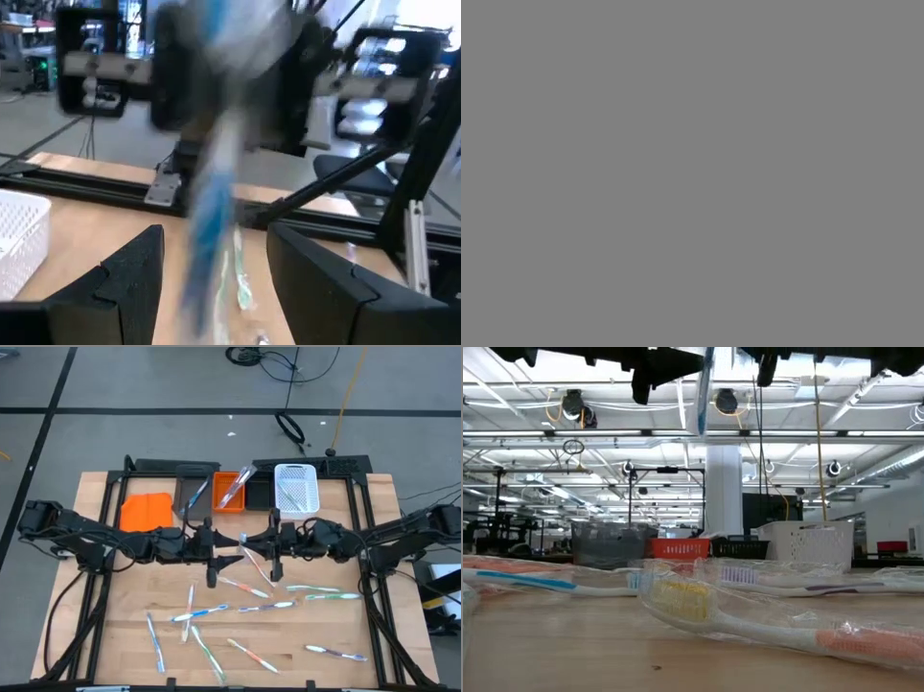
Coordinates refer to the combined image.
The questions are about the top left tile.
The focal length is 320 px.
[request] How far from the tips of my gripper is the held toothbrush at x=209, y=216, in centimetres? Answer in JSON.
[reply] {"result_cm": 1.4}
